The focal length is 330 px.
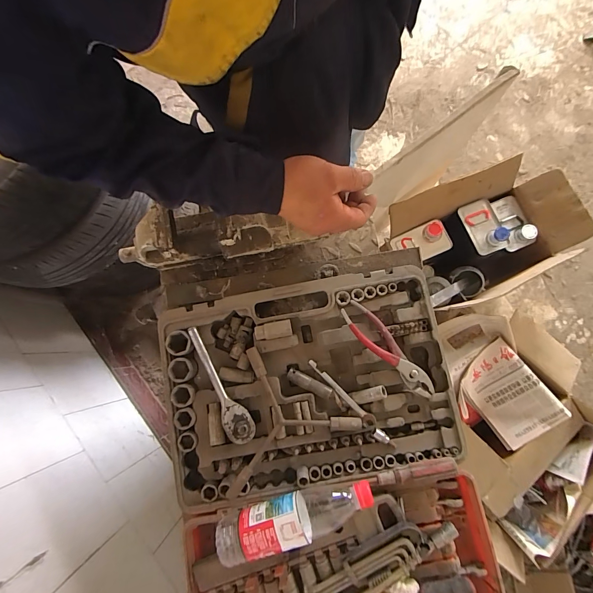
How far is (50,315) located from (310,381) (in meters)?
1.000

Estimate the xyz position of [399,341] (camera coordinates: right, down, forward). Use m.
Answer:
(0.175, 0.077, 0.555)

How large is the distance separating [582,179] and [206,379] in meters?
1.808

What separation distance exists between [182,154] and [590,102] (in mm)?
1989

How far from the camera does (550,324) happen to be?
1.307 meters

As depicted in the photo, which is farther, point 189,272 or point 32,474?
point 32,474

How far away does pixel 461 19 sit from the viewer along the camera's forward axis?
1569 millimetres

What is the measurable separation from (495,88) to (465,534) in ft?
2.747

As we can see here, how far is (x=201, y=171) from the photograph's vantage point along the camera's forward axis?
325 millimetres

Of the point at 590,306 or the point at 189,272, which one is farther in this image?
the point at 590,306

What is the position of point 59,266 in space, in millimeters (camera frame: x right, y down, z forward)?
(-580, -74, 797)

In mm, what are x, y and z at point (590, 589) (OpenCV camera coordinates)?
(950, 946, 1052)

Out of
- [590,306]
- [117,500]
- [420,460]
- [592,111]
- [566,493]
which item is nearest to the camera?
[420,460]

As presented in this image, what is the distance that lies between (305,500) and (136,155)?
51.5 centimetres

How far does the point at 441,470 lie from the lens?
47.7 centimetres

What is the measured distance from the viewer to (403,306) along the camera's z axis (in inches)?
21.89

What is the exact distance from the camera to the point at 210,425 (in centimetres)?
53.3

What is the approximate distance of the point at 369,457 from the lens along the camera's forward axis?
0.519 m

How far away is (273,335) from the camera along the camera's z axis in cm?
54.7

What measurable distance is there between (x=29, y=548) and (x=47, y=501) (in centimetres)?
10.1

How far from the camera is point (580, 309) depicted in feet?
4.329

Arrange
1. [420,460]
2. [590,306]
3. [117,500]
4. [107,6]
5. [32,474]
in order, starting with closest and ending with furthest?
[107,6], [420,460], [32,474], [117,500], [590,306]
